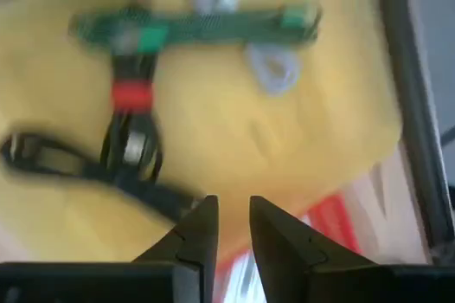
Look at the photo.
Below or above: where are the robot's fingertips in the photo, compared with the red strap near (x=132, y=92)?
below
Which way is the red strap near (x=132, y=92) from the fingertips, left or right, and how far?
left 6.0 cm
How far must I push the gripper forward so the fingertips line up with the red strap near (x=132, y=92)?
about 9.5 cm
